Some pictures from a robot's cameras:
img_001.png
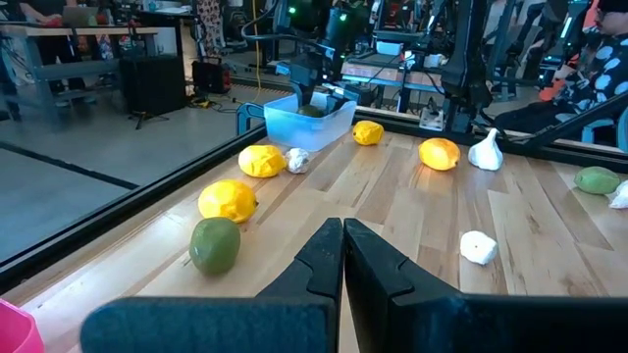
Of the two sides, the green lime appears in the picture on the left.
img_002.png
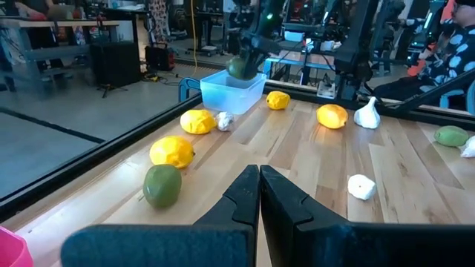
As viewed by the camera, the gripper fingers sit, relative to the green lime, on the right.
